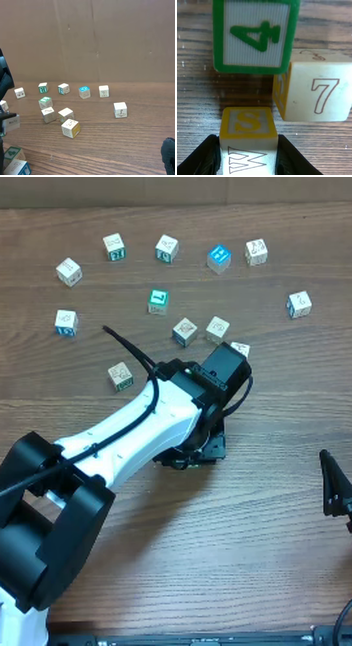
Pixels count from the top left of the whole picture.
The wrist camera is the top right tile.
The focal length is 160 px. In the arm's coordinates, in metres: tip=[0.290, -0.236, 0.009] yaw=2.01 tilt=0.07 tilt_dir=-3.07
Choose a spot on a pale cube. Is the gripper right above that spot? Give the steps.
Pale cube: pixel (322, 92)
Spot straight below the gripper: (241, 143)
Error right in the image ≈ 0.035 m
Error up in the image ≈ 0.040 m
Image right, in the arm's axes = (cos(yaw), sin(yaw)) = (cos(2.01), sin(2.01)) = (-0.425, 0.905)
Image up, in the arm's axes = (-sin(yaw), cos(yaw)) = (-0.905, -0.425)
Move = error right · image right + error up · image up = 0.035 · (-0.425, 0.905) + 0.040 · (-0.905, -0.425) = (-0.051, 0.015) m
New position = tip + move = (0.290, -0.236) + (-0.051, 0.015) = (0.239, -0.221) m
Length of the move = √((-0.051)² + 0.015²) = 0.053 m
Lined up (within 0.02 m)? 0.053 ≥ 0.02, so no
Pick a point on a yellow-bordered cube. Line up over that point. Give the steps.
Yellow-bordered cube: pixel (248, 127)
Spot straight below the gripper: (241, 143)
Error right in the image ≈ 0.004 m
Error up in the image ≈ 0.014 m
Image right, in the arm's axes = (cos(yaw), sin(yaw)) = (cos(2.01), sin(2.01)) = (-0.425, 0.905)
Image up, in the arm's axes = (-sin(yaw), cos(yaw)) = (-0.905, -0.425)
Move = error right · image right + error up · image up = 0.004 · (-0.425, 0.905) + 0.014 · (-0.905, -0.425) = (-0.014, -0.002) m
New position = tip + move = (0.290, -0.236) + (-0.014, -0.002) = (0.276, -0.238) m
Length of the move = √((-0.014)² + (-0.002)²) = 0.014 m
Lined up before moving (within 0.02 m)? 0.014 < 0.02, so yes
